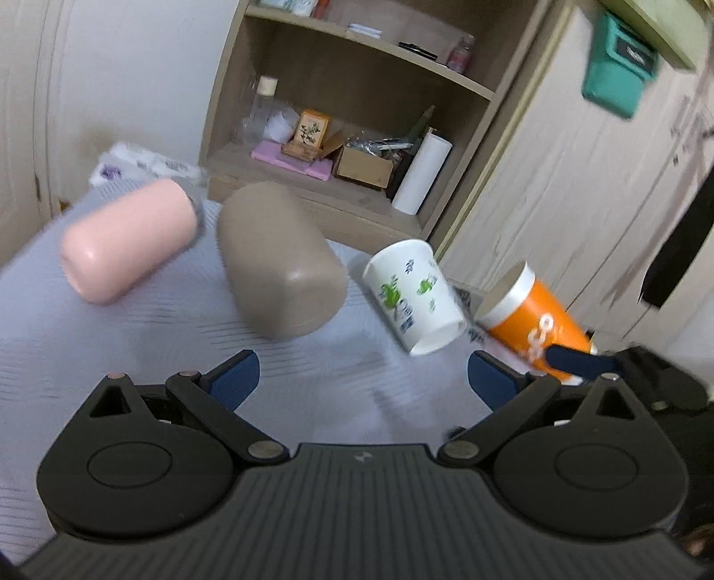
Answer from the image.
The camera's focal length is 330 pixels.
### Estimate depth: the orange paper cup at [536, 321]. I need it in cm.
29.1

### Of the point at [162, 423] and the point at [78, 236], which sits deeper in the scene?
point at [78, 236]

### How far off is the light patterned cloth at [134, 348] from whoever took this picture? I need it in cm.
17.8

